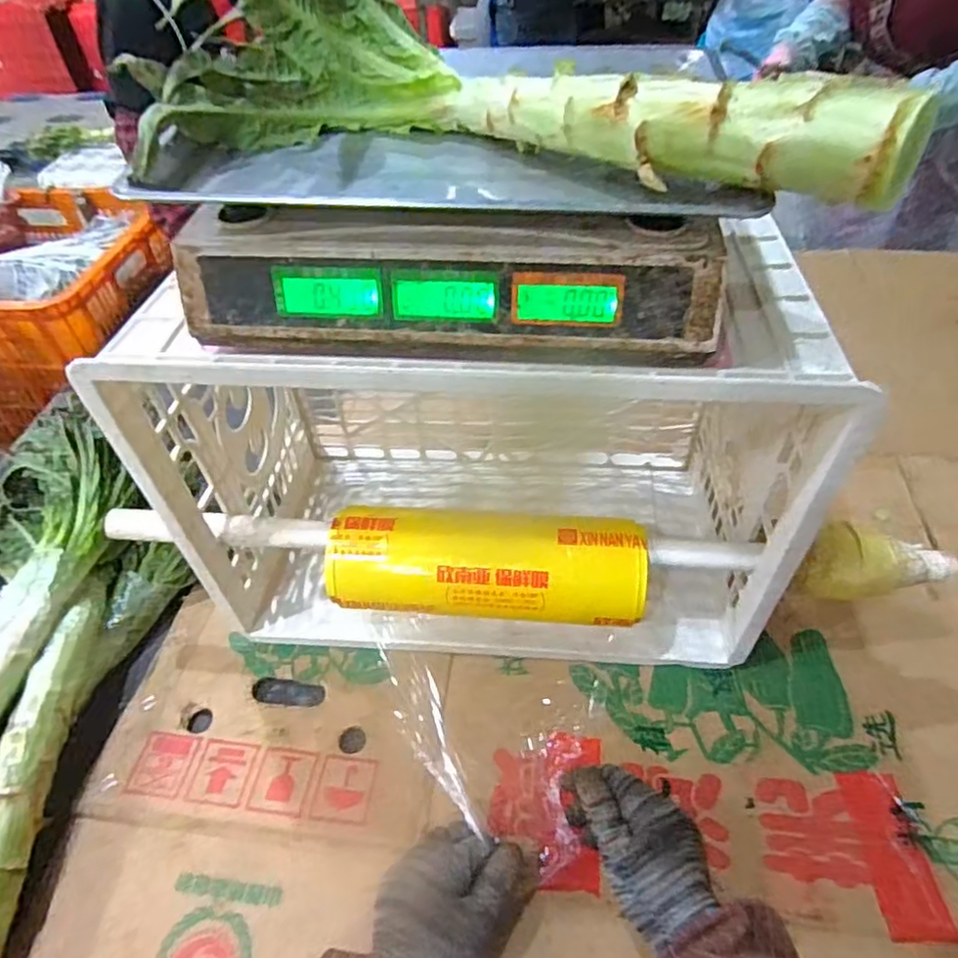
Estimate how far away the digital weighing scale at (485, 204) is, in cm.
46.0
